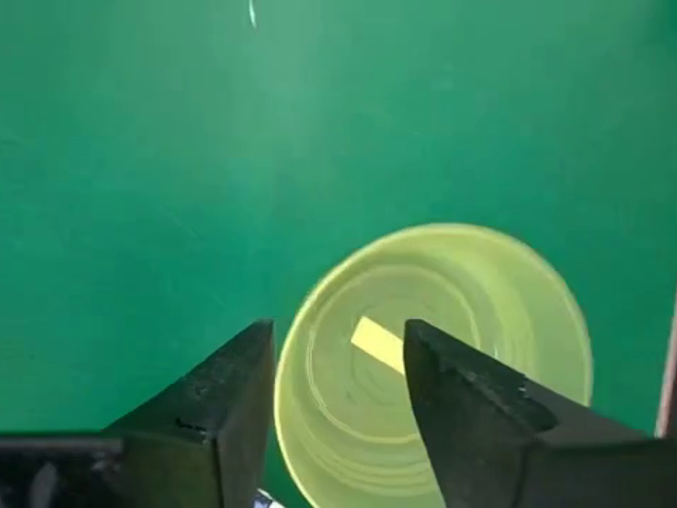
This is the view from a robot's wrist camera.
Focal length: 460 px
Compared with point (507, 442), is point (512, 347) closer to the camera? Yes or no?
no
Work out how far point (224, 318) is from the small yellow bowl at (387, 392). (in inches)
3.5 inches
Range to point (502, 450) in inches?
2.6 inches
